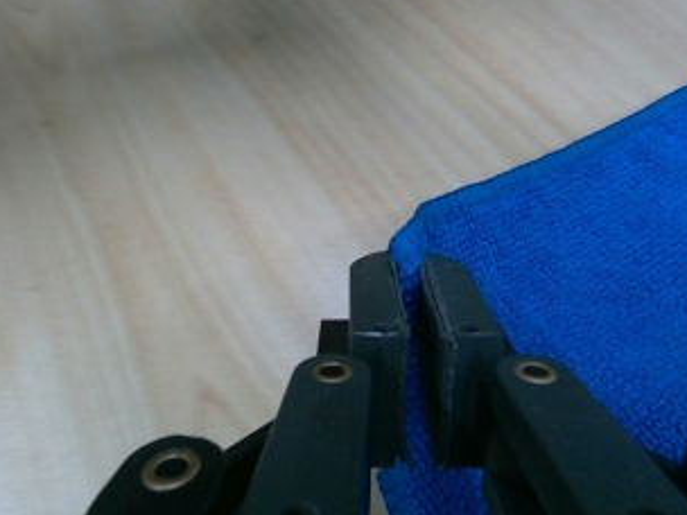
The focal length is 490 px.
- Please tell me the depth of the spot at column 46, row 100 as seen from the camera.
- 7.1 inches.
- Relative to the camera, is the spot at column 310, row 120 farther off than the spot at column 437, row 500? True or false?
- True.
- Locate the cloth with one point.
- column 672, row 217
